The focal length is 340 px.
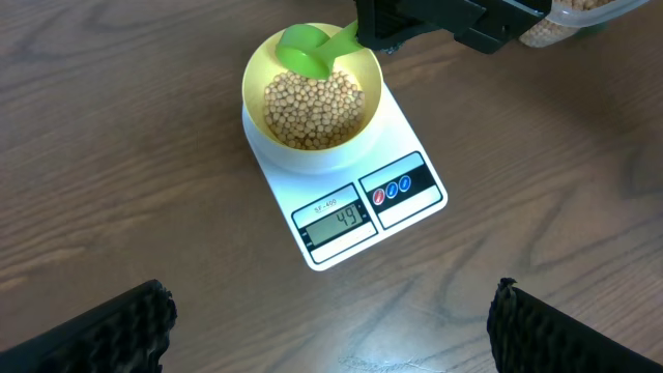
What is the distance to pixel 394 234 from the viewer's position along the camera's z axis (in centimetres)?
33.6

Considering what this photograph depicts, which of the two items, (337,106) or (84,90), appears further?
(84,90)

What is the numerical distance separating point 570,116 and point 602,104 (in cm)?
4.1

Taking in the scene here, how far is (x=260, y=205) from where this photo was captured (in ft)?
1.13

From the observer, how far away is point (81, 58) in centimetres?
38.5

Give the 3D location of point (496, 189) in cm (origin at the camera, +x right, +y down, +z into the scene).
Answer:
(16.8, 0.2, 34.6)

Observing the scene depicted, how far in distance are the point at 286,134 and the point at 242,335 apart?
193mm

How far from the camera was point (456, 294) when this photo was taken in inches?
12.71

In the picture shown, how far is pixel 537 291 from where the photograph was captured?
1.059 feet

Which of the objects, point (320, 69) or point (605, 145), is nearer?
point (320, 69)

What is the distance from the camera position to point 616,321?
12.45 inches

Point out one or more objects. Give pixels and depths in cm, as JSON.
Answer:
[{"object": "white scale", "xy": [408, 131], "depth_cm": 33.8}, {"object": "pale yellow bowl", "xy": [254, 72], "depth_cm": 29.6}]

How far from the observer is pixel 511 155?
354 mm

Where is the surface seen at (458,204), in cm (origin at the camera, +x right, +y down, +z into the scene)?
(12.7, 1.8, 34.3)

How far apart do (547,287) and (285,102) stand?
30.7cm

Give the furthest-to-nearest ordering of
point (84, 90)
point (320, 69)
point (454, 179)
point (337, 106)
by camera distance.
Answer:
point (84, 90) → point (454, 179) → point (337, 106) → point (320, 69)

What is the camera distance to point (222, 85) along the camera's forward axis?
1.231 ft

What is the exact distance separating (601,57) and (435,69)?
192 mm
